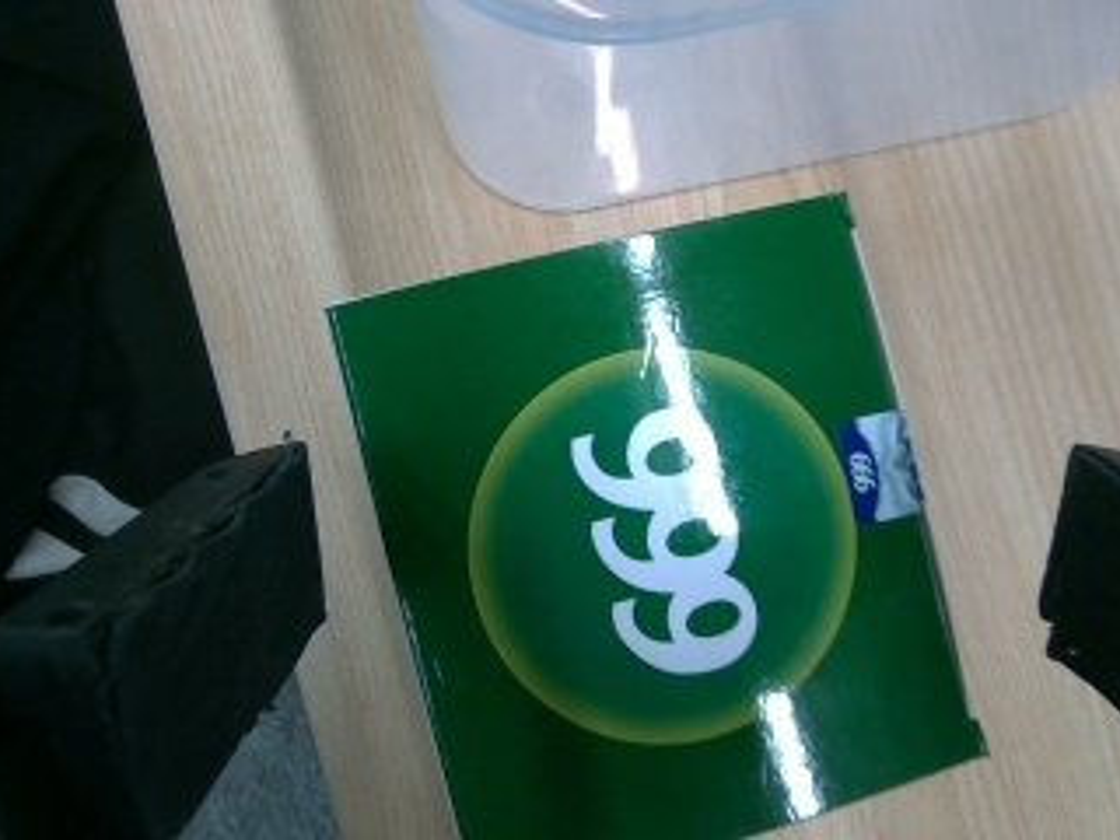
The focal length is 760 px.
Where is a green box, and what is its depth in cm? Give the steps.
Pixel: (635, 442)
Opposite edges: (404, 604), (913, 476)
Size in pixels = sqrt((913 - 404)**2 + (604 - 476)**2) = 525 px
Real size ~ 7.4 cm
Distance = focal length * real size / size in pixels = 760 * 7.4 / 525 = 10.7 cm
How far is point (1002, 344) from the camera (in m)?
0.196
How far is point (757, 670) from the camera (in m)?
0.107
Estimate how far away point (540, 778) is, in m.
0.104
